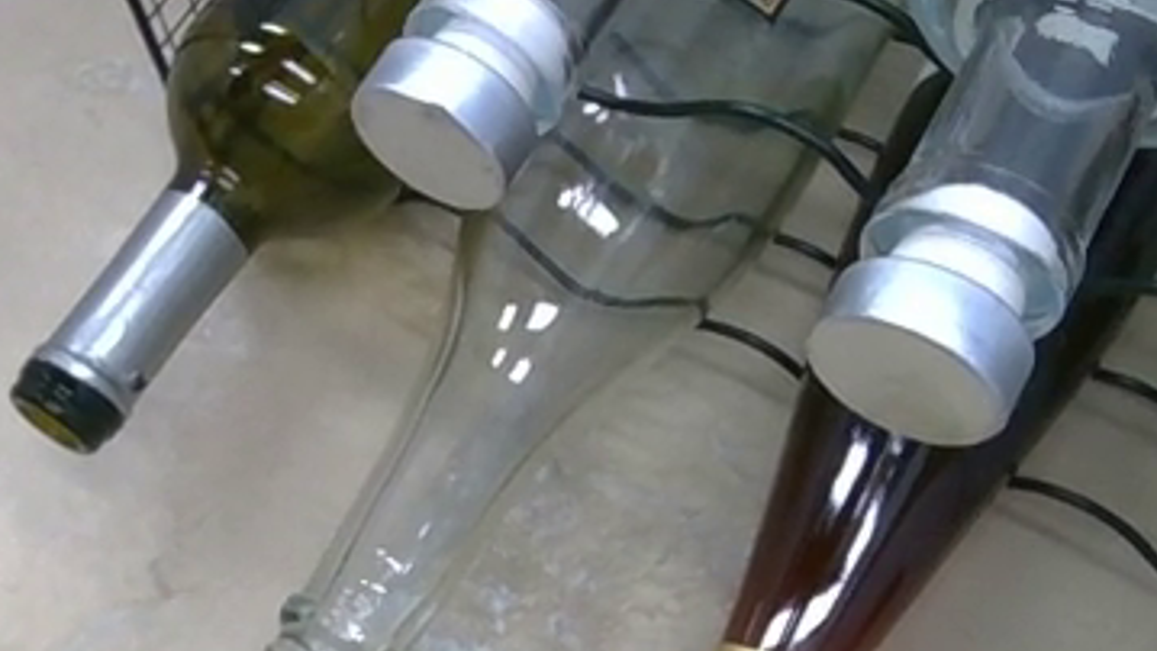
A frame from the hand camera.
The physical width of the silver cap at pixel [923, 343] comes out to 31mm.
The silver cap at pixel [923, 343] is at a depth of 211mm.
